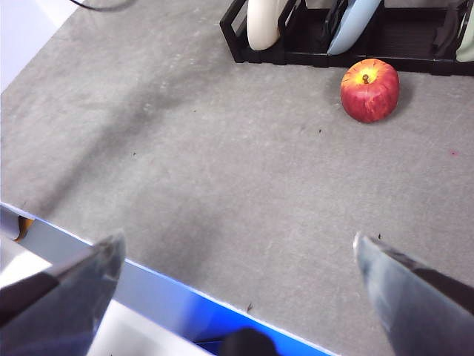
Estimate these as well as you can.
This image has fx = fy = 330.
camera range to the apple at (371, 83) = 39.5 centimetres.
the apple at (371, 83) width across = 6.5 centimetres.
